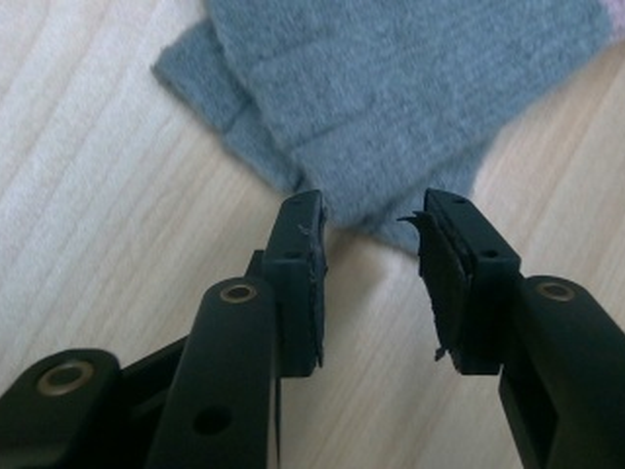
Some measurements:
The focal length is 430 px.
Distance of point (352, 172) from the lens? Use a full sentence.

The camera sees point (352, 172) at a depth of 11.5 cm.

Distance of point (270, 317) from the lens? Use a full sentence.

The camera sees point (270, 317) at a depth of 6.9 cm.

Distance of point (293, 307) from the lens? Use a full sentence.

The camera sees point (293, 307) at a depth of 8.0 cm.

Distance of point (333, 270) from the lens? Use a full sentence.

The camera sees point (333, 270) at a depth of 12.2 cm.

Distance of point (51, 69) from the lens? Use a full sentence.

The camera sees point (51, 69) at a depth of 11.5 cm.

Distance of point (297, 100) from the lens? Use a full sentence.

The camera sees point (297, 100) at a depth of 11.4 cm.

